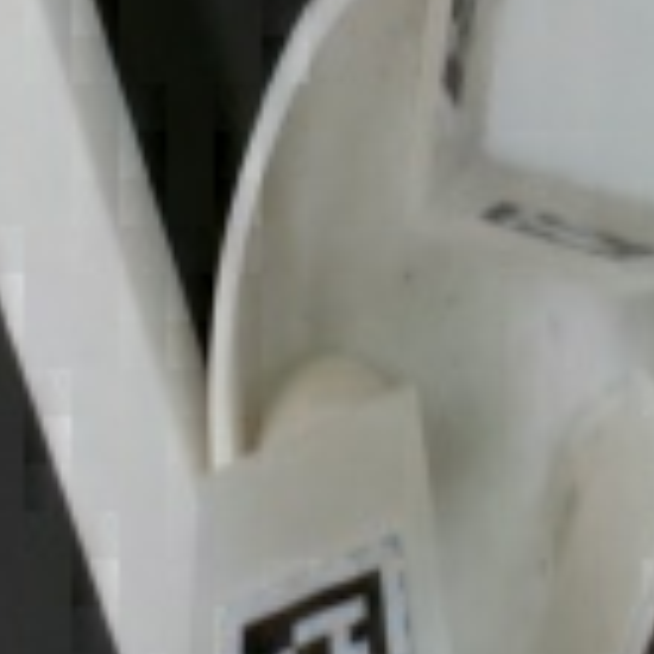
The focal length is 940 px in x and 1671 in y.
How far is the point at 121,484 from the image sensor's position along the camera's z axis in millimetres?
158

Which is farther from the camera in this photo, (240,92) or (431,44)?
(240,92)

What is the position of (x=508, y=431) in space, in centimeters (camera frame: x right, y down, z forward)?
(3.4, 1.1, 17.8)

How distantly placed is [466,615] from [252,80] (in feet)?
0.235

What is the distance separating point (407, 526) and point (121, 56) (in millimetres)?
83

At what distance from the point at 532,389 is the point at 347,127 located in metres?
0.044

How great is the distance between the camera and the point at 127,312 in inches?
6.08

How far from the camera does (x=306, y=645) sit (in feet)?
0.405

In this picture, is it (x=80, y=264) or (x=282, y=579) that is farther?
(x=80, y=264)

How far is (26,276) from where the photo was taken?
0.153m

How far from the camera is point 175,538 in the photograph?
160 mm

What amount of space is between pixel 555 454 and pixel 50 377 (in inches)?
3.65

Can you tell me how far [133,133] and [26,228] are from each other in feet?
0.101

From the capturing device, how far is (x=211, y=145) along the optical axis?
0.594ft

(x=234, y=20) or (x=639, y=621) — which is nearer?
(x=639, y=621)

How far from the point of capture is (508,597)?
18.3 centimetres

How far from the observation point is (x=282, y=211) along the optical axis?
17.1cm

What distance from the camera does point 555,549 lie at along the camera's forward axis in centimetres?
17.1

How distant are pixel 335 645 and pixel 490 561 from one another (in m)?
0.067

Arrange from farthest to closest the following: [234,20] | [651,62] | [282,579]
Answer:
[234,20] > [282,579] > [651,62]

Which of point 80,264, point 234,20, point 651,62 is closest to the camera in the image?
point 651,62

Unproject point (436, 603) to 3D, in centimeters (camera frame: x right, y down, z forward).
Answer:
(1.4, 2.0, 12.1)

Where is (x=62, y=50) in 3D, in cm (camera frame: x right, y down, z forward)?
(-4.2, -2.5, 15.2)
